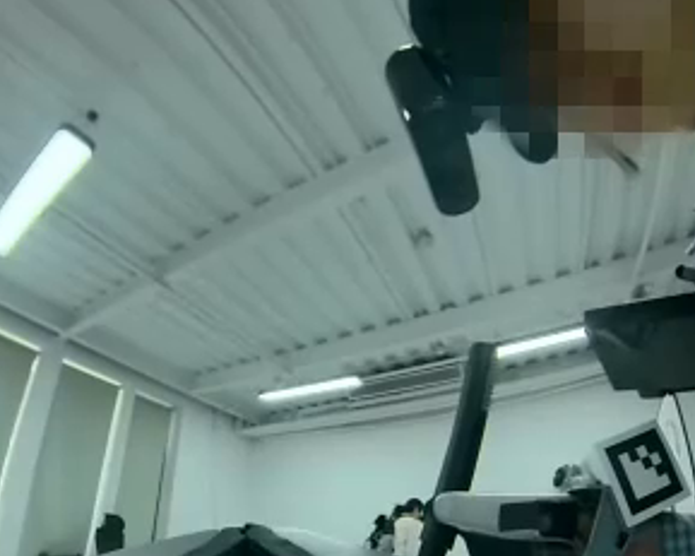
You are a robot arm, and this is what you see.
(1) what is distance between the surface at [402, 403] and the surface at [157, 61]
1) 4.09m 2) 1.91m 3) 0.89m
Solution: 1
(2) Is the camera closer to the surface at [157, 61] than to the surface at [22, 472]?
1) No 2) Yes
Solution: 2
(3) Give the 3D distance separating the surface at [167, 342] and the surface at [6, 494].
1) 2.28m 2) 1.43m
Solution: 1
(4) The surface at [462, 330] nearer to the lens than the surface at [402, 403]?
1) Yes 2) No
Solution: 1
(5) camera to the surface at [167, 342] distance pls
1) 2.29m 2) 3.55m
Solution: 2
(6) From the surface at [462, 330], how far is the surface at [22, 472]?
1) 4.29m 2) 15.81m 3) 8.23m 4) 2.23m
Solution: 1
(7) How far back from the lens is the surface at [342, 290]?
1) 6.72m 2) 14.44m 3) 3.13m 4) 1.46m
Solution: 3
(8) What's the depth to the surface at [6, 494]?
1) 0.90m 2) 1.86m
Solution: 2
